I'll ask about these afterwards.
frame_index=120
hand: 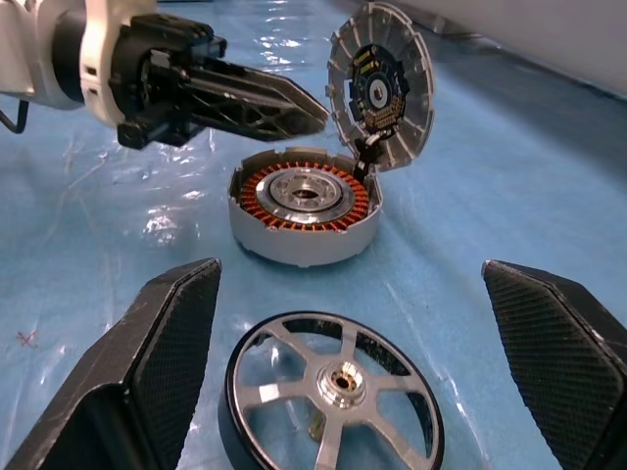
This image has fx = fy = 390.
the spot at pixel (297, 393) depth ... 0.134 metres.
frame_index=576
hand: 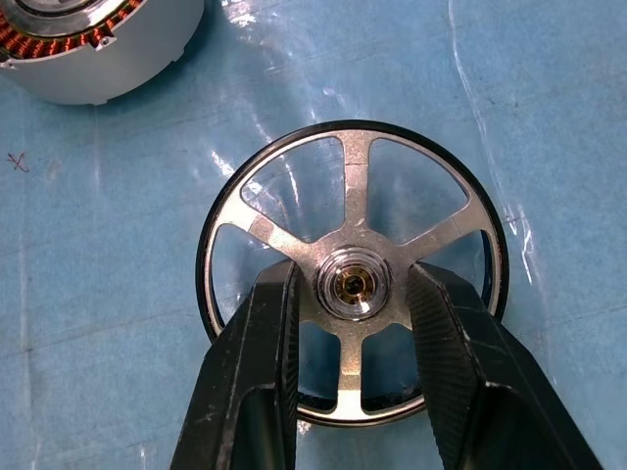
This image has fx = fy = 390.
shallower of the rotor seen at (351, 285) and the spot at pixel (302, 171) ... The rotor seen at (351, 285).
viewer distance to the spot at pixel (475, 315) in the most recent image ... 0.070 metres.
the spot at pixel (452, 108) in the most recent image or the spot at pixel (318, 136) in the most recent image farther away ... The spot at pixel (452, 108) in the most recent image.
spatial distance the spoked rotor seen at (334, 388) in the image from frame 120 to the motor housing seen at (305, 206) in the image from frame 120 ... 0.111 metres.
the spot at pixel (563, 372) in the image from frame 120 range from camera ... 0.071 metres.
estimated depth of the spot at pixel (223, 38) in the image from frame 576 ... 0.154 metres.
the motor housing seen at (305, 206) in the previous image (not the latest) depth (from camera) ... 0.221 metres.
